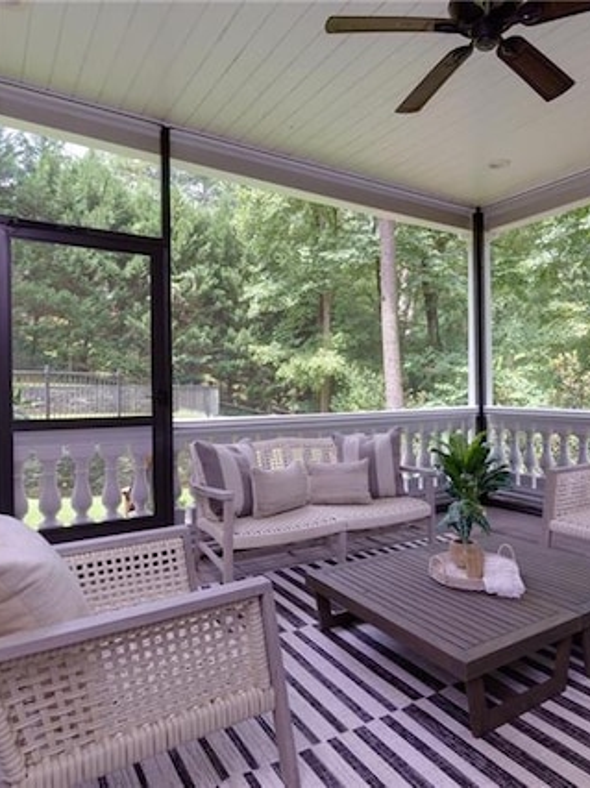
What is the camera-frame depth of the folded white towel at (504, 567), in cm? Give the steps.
Edges: (504, 543), (504, 598)
Real size across the line of sight ≈ 22.9 cm
Apparent size = 598 - 543 = 55 px
Focal length ≈ 550 px
Distance = focal length * real size / apparent size = 550 * 22.9 / 55 = 229.0 cm
